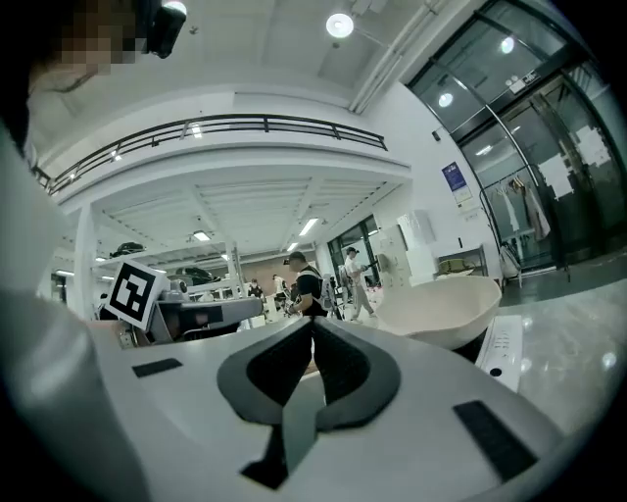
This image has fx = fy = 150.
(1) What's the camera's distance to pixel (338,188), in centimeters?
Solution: Its depth is about 283.5cm.
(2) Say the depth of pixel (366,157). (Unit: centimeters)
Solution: 204.6cm from the camera.
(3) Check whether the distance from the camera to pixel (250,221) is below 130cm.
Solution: no
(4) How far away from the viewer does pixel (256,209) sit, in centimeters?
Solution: About 279.1cm from the camera.
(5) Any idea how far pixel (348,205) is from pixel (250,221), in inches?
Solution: Looks like 97.5in.
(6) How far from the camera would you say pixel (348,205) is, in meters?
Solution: It's roughly 3.786m from the lens.
